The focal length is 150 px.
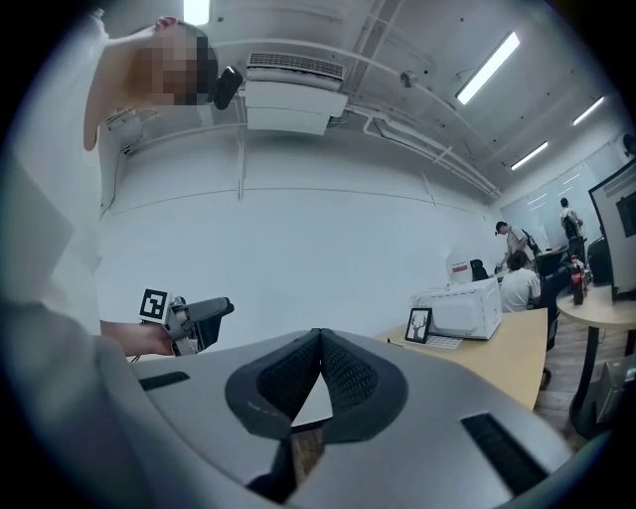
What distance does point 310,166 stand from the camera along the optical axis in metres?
1.520

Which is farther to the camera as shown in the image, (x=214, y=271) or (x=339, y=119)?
(x=339, y=119)

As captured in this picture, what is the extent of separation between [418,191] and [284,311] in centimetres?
240.1

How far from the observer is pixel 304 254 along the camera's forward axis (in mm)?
1218

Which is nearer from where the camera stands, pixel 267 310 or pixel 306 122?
pixel 267 310

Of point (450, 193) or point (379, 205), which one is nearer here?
point (379, 205)

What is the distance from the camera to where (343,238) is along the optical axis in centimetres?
135.3

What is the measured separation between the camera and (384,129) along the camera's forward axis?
4.644 ft

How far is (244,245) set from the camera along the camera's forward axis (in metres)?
1.118

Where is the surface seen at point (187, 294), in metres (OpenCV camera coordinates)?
(-1.004, 0.307, 0.899)

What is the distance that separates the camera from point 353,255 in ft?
4.354

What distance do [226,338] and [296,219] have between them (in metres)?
1.106

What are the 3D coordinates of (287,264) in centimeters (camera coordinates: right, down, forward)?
(-25.2, 8.3, 116.3)

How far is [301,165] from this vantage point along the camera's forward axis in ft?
4.914

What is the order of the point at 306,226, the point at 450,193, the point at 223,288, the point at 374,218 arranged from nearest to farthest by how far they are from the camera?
the point at 223,288 → the point at 306,226 → the point at 374,218 → the point at 450,193

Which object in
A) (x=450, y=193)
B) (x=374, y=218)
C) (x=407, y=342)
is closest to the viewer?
(x=407, y=342)

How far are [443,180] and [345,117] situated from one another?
244.2cm

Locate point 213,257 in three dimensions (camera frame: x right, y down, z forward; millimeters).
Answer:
(-829, 28, 1025)

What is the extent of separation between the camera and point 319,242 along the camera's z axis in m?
1.283

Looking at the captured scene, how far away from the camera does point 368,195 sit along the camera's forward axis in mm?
1597

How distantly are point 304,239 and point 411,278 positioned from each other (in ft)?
3.883

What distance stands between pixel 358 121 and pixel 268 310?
8.954ft

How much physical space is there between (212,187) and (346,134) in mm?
1931
